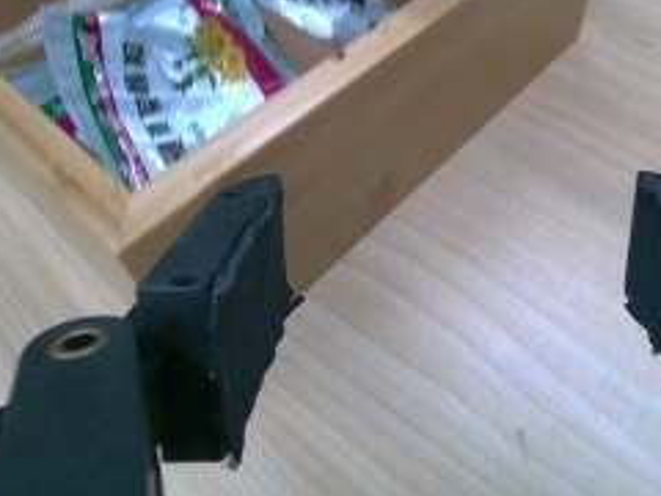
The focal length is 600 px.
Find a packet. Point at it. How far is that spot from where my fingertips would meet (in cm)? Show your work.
Where the fingertips would meet: pixel (453, 206), depth ≈ 11.2 cm
Packet: pixel (161, 70), depth ≈ 18.3 cm
Ahead = object depth - fingertip depth = 18.3 - 11.2 = 7.1 cm
Right of the fingertips ≈ -8.4 cm
Down from the fingertips ≈ -3.7 cm
Total distance = √(ahead² + right² + down²) = √(7.1² + (-8.4)² + (-3.7)²) = 11.6 cm
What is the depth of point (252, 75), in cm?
18.9
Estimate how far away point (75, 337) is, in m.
0.064
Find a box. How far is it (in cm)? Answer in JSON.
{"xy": [389, 100], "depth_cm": 18.9}
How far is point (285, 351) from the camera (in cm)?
19.3
